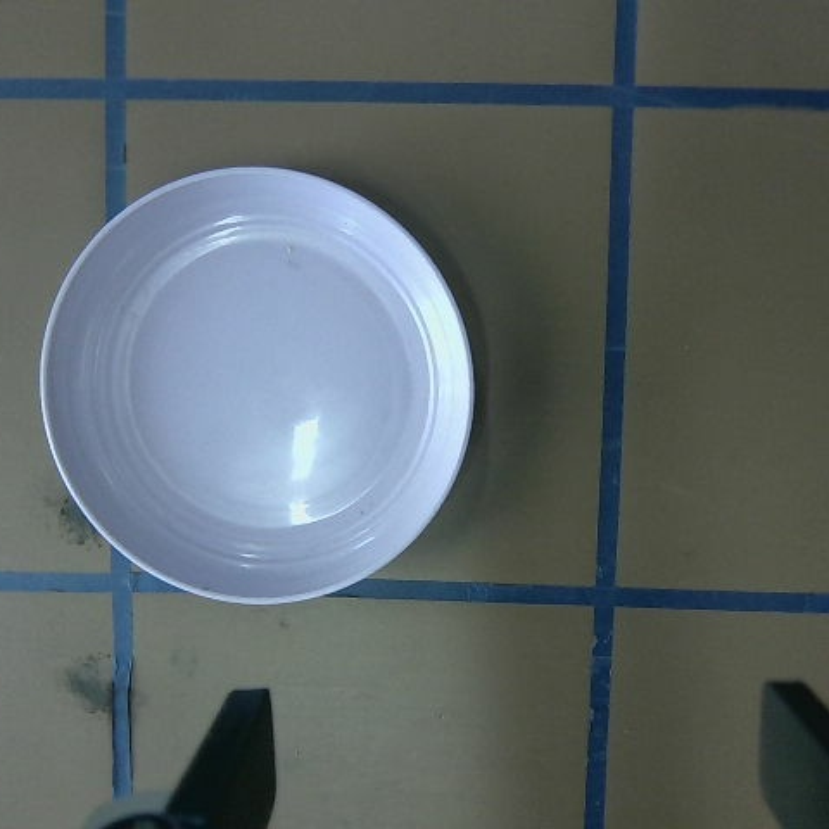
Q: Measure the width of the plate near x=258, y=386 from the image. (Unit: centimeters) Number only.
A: 20.2
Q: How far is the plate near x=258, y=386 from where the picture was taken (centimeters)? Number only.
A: 38.9
